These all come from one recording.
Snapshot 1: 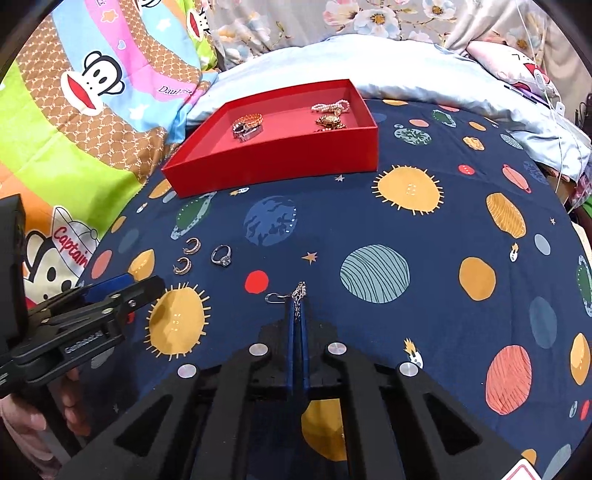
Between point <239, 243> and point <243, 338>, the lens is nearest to point <243, 338>.
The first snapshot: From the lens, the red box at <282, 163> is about 21cm away.
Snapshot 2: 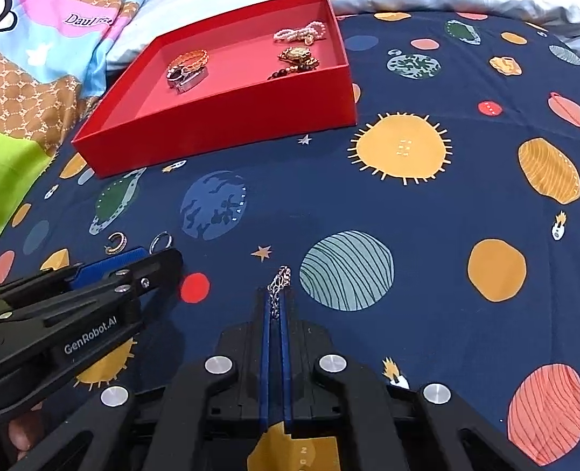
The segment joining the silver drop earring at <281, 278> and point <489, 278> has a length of 11cm.
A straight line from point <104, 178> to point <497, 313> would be 32cm long.
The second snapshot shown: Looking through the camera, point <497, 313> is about 13cm away.
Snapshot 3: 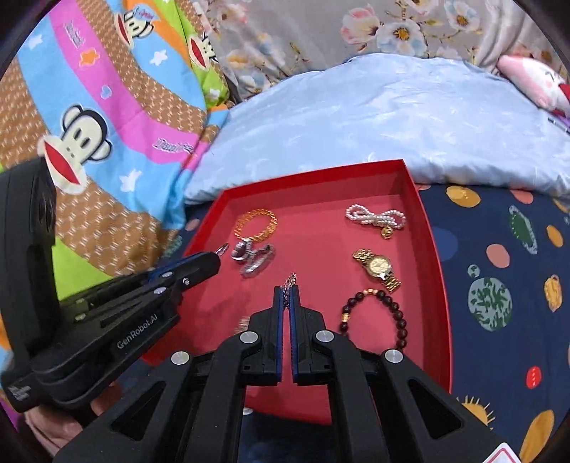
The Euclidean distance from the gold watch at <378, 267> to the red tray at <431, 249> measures 5cm.
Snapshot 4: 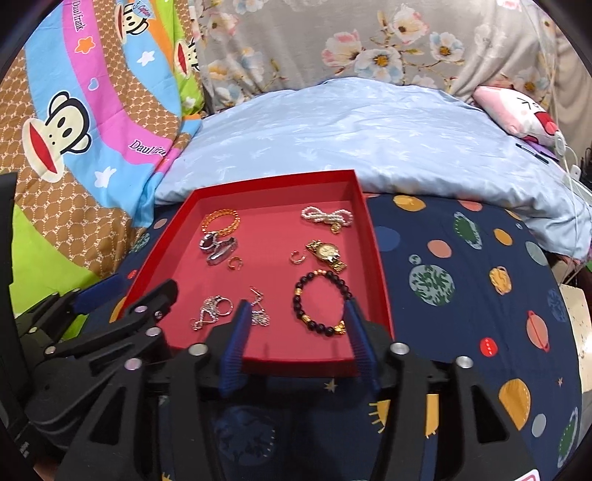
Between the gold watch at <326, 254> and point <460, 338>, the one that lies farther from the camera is the gold watch at <326, 254>.
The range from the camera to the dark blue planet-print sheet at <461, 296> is 18cm.
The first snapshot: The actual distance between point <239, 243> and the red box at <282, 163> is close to 9cm.
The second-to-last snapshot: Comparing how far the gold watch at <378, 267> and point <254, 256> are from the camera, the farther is point <254, 256>.
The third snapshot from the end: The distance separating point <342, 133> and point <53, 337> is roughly 21cm.
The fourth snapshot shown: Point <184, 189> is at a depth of 36cm.
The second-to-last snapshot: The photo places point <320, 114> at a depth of 41cm.
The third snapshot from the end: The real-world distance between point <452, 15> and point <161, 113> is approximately 37cm.
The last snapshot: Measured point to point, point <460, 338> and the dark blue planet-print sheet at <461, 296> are 5cm apart.
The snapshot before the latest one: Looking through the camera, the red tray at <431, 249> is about 13cm away.
